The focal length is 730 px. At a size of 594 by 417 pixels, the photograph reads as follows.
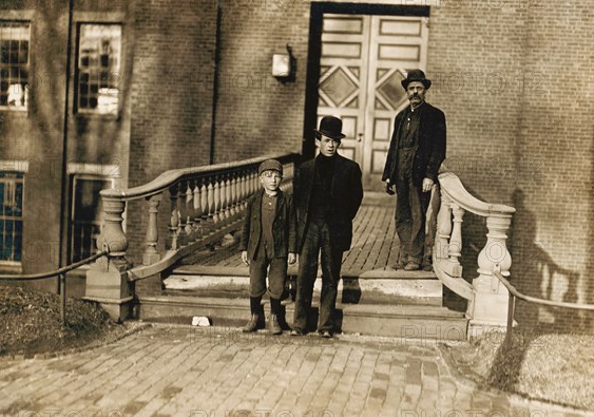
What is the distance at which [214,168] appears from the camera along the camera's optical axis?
376 inches

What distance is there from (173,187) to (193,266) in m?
0.96

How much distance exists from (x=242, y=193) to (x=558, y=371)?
623 cm

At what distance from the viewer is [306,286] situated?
7.11 metres

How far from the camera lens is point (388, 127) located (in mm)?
14671

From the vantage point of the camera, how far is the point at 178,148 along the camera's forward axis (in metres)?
14.1

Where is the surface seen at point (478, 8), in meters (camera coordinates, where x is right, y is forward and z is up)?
(3.35, 13.40, 3.68)

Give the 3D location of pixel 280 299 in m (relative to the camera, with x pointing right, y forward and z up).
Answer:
(-0.17, 7.16, -0.90)

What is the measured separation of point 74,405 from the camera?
5217 mm

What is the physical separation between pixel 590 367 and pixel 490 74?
8.38 meters

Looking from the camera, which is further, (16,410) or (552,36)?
(552,36)

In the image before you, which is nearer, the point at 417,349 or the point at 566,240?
the point at 417,349

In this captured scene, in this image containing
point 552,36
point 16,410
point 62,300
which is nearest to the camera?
point 16,410

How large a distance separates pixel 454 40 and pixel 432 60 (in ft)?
1.78

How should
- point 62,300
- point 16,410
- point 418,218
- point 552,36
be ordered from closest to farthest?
point 16,410 → point 62,300 → point 418,218 → point 552,36

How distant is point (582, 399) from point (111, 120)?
1172cm

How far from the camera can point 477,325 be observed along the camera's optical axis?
23.9ft

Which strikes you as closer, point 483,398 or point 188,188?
point 483,398

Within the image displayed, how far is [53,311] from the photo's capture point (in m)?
6.95

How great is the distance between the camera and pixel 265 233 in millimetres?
7077

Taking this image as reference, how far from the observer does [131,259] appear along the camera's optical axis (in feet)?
46.5

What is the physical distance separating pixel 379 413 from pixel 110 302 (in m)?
3.50

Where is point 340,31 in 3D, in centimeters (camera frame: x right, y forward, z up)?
(87, 1455, 356)
